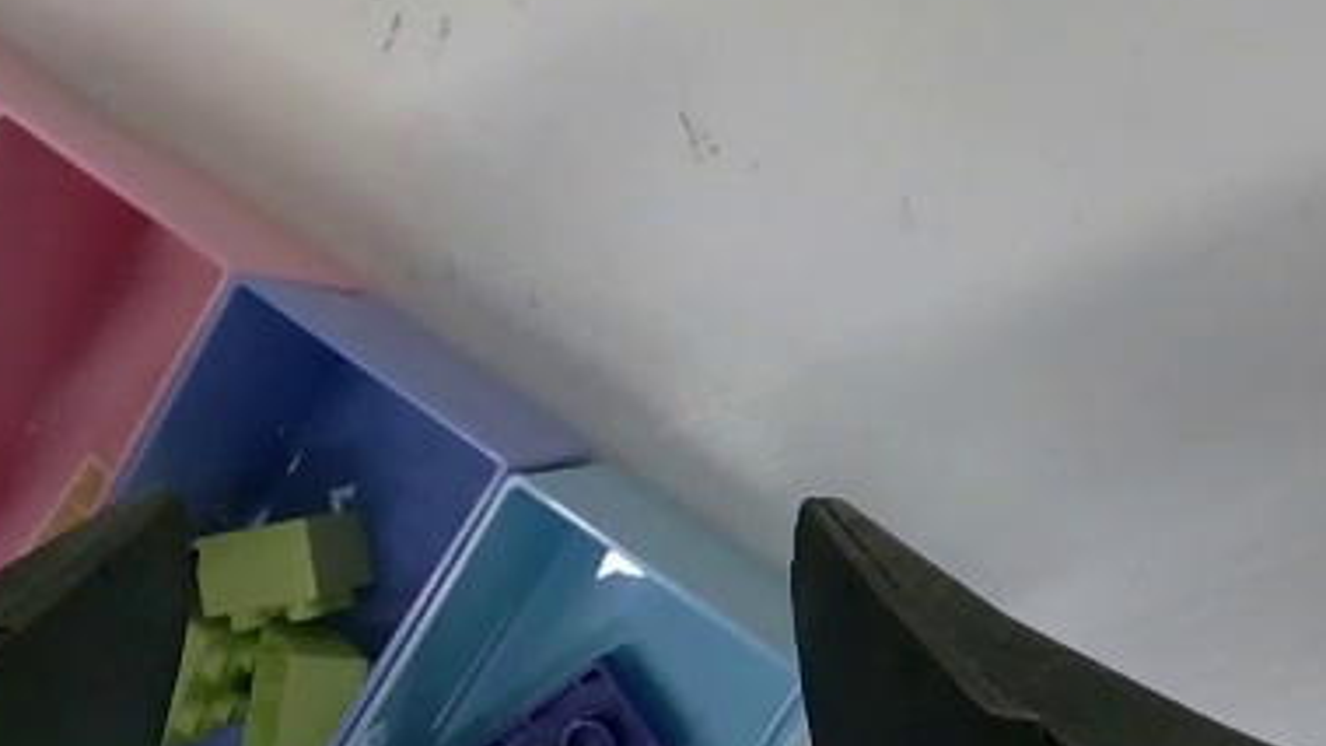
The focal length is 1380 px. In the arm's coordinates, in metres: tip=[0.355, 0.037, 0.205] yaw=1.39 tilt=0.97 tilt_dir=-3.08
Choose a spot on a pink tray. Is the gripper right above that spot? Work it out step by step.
Pink tray: at (68, 267)
Where the gripper would land: (785, 481)
Error right in the picture ≈ -0.186 m
Error up in the picture ≈ 0.055 m
Picture right, in the arm's axes = (cos(yaw), sin(yaw)) = (cos(1.39), sin(1.39)) = (0.180, 0.984)
Picture up, in the arm's axes = (-sin(yaw), cos(yaw)) = (-0.984, 0.180)
Move = error right · picture right + error up · picture up = -0.186 · (0.180, 0.984) + 0.055 · (-0.984, 0.180) = (-0.088, -0.173) m
Goal = tip + move = (0.355, 0.037) + (-0.088, -0.173) = (0.267, -0.136) m
Distance to move = √((-0.088)² + (-0.173)²) = 0.194 m
Lined up (within 0.02 m)? 0.194 ≥ 0.02, so no
